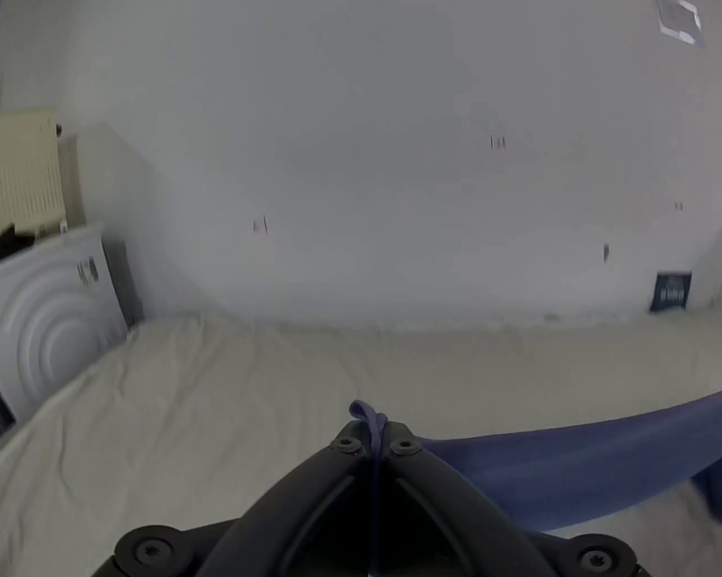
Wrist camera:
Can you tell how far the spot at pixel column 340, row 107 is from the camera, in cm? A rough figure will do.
71
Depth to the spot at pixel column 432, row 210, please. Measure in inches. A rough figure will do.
30
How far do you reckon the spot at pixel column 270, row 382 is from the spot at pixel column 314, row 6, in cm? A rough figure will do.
91
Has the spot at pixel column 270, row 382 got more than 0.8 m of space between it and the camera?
No
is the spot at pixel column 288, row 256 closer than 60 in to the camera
Yes
